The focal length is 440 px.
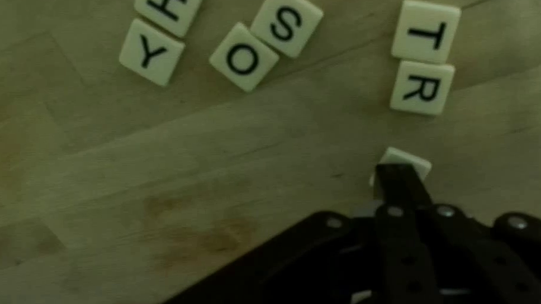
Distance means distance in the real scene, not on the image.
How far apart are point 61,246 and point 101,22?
12.3cm

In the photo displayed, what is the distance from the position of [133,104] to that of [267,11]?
0.068 meters

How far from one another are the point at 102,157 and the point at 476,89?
0.499ft

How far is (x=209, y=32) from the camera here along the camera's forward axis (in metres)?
0.155

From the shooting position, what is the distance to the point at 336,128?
0.544 feet

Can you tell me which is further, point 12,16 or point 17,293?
point 17,293

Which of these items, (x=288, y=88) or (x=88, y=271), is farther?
(x=88, y=271)

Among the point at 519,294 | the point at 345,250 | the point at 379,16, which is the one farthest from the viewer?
the point at 379,16

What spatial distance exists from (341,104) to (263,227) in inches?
2.80

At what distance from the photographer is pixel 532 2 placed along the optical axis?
0.130 meters

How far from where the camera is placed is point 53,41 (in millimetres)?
168

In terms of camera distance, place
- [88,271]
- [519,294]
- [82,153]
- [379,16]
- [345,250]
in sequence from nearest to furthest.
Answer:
[519,294] < [345,250] < [379,16] < [82,153] < [88,271]

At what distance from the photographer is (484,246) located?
9.8 cm

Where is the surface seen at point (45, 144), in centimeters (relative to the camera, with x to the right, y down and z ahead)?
(-9.4, -0.3, 19.4)

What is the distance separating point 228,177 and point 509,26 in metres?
0.120

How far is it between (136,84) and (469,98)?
12.4 cm

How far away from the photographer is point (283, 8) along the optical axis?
141mm

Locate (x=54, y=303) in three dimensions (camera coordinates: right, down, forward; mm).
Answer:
(-118, 84, 255)

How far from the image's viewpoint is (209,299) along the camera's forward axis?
0.303 ft

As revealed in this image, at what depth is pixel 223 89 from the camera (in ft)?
0.544

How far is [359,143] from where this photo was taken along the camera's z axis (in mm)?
167

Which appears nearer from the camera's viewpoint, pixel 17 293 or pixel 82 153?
pixel 82 153

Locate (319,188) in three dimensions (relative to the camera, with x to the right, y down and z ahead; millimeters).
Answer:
(21, 15, 182)
